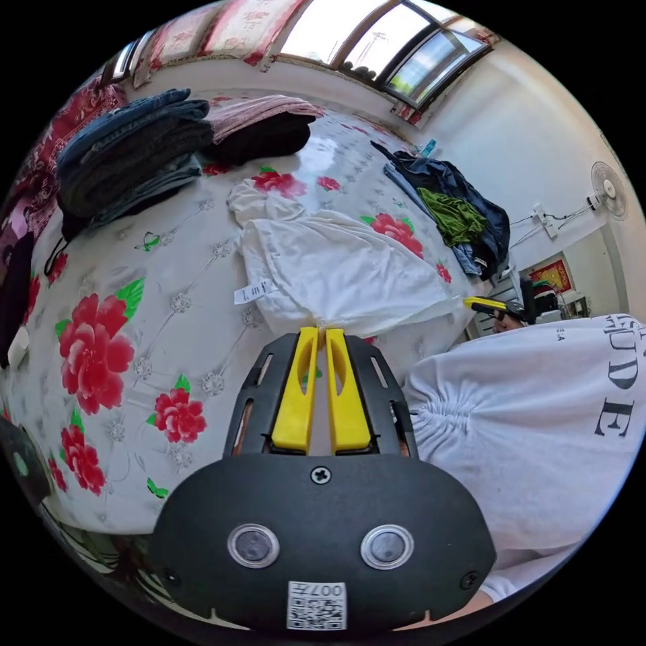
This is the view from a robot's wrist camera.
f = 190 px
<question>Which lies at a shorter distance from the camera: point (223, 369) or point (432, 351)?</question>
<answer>Out of point (223, 369) and point (432, 351), closest to the camera is point (223, 369).</answer>
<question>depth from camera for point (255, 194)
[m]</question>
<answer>The range from the camera to point (255, 194) is 0.356 m.</answer>
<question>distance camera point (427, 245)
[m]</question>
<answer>The camera's distance to point (427, 245) comes out to 0.591 m.</answer>
